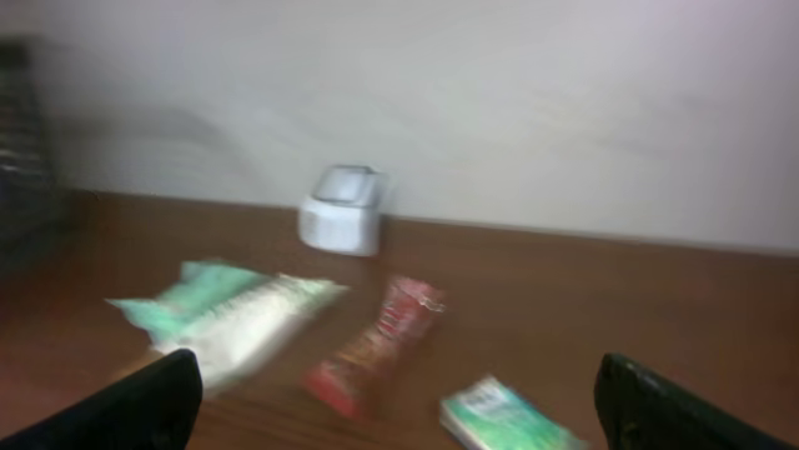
The TCP reaches the snack seen at (x=342, y=380) after a tool-frame translation of 44 mm left, 180 mm down and 173 mm forward.
Relative to the jaws, the side-to-side position of the teal packet seen at (x=215, y=281) is 198 mm left.
For the fingertips to be even with the teal packet seen at (x=215, y=281), the arm must advance 299 mm.
